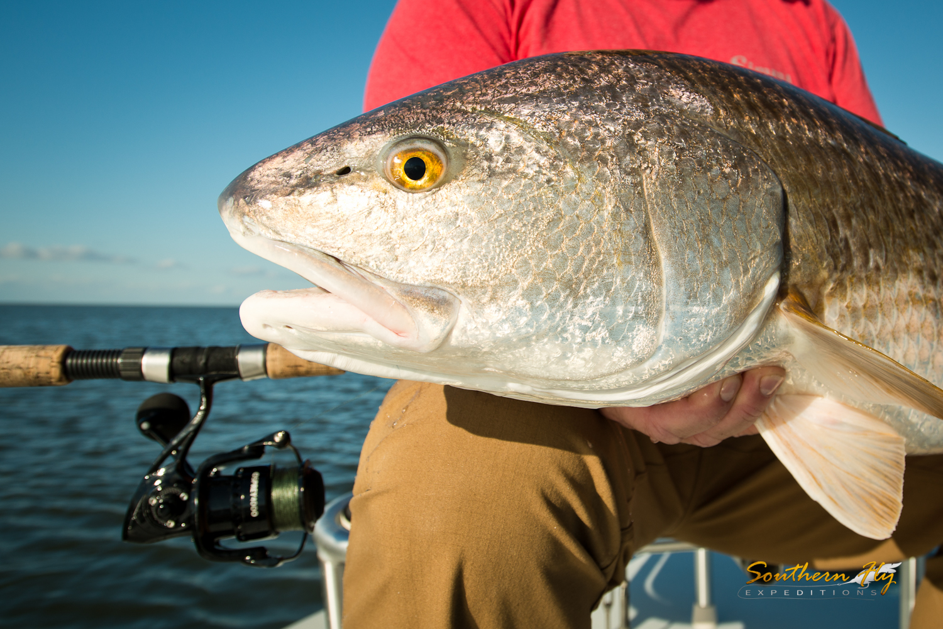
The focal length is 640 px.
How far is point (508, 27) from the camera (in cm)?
41.1
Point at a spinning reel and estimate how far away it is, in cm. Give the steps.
Location: (216, 479)
Endpoints: (141, 406), (295, 557)
Size in the image = √((295 - 141)² + (557 - 406)²) = 216 px
Real size ≈ 13.5 cm
Depth = focal length · real size / size in the image = 640 · 13.5 / 216 = 40.0 cm
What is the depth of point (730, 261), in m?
0.243
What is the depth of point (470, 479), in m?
0.280
